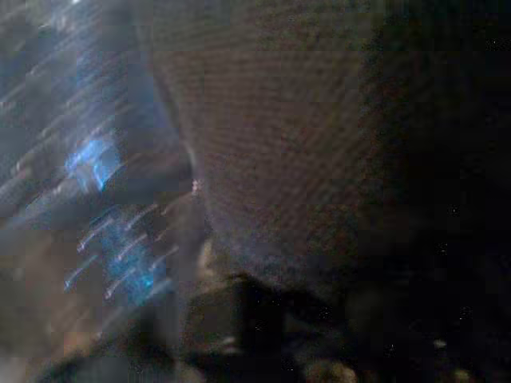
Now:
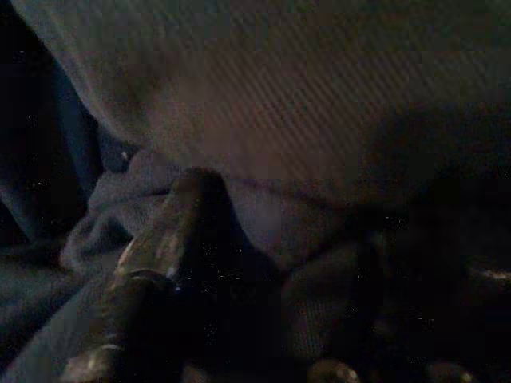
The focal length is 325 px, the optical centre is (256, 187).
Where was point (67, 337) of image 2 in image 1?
out of view
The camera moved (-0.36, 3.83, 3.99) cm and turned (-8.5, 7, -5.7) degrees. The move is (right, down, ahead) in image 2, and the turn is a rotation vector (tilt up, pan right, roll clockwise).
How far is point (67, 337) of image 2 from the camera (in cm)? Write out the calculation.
In image 1: out of view, so can't triangulate
Depth by eye ≈ 6.5 cm
